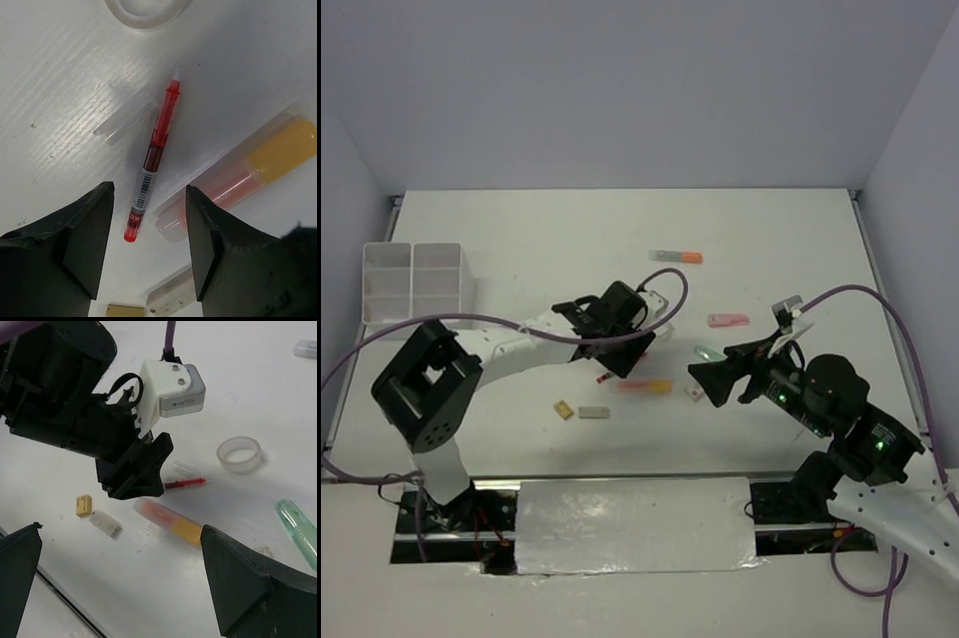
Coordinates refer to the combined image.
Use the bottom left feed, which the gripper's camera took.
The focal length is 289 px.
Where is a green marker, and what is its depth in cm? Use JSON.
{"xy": [308, 535], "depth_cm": 30.3}
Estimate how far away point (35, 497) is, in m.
0.544
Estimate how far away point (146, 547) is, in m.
0.396
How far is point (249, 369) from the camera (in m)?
0.447
